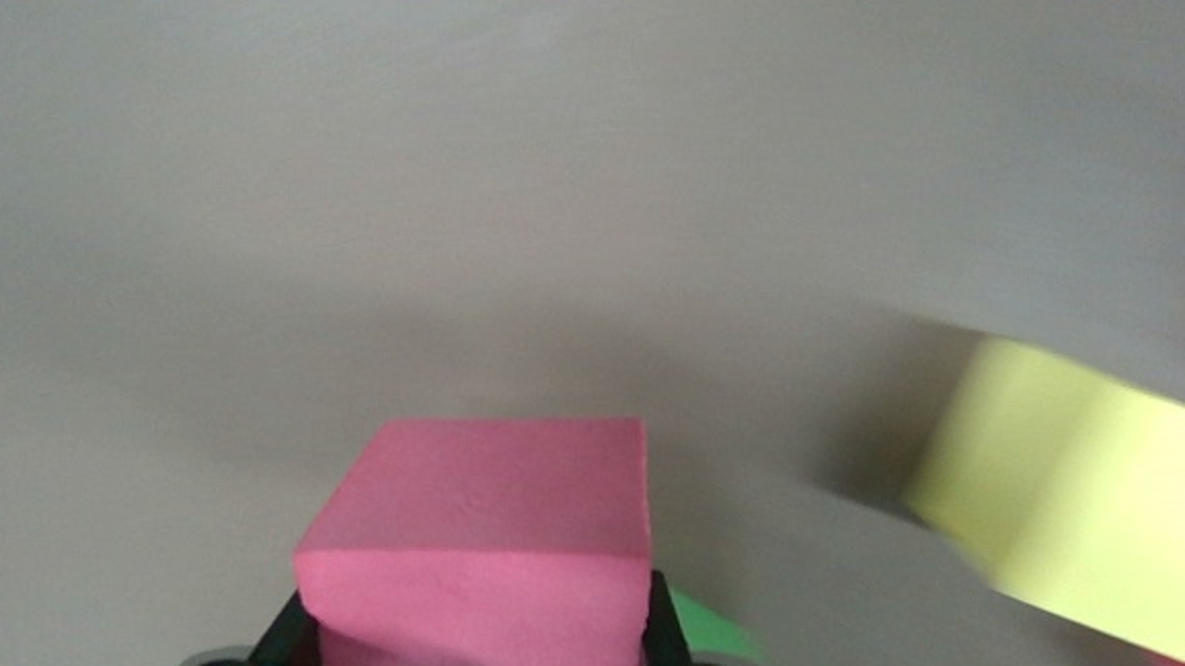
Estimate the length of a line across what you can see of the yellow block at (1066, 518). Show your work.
Physical size ~ 6.3 cm
Opposite edges: (1034, 604), (1119, 384)
Size in pixels = sqrt((1119 - 1034)**2 + (604 - 384)**2) = 236 px
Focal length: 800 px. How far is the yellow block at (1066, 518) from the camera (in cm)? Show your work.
Distance = focal length * physical size / size in pixels = 800 * 6.3 / 236 = 21.4 cm
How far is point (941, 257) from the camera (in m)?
0.249
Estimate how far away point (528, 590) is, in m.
0.133
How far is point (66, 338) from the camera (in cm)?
26.8
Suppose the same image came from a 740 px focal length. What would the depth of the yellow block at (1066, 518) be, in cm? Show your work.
Distance = focal length * physical size / size in pixels = 740 * 6.3 / 236 = 19.8 cm
